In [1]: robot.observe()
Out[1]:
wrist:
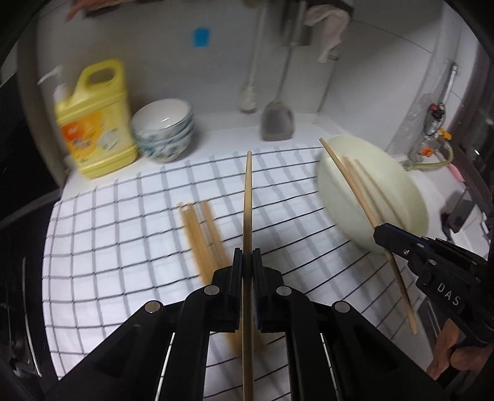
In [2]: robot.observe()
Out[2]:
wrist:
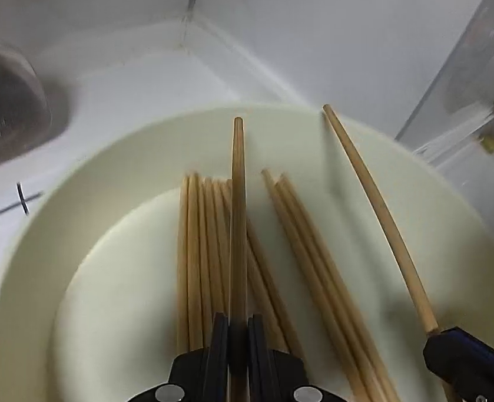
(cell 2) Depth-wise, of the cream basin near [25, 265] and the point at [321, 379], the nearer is the cream basin near [25, 265].
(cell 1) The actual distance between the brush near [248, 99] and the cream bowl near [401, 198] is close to 460mm.
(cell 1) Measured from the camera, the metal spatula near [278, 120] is 405mm away.
